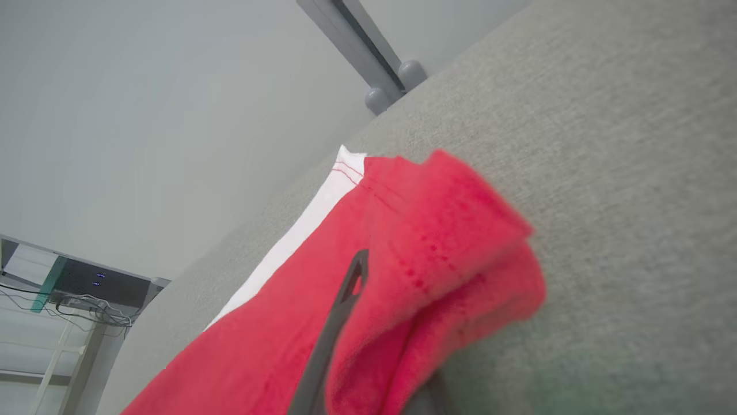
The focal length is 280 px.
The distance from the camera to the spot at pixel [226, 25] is 0.411 metres.
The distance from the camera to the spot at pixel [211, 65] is 0.454 metres.
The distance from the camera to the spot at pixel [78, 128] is 0.514 metres.
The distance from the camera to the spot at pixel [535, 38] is 0.150 metres.
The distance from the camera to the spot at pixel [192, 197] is 0.698 metres.
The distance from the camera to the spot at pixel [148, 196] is 0.679 metres.
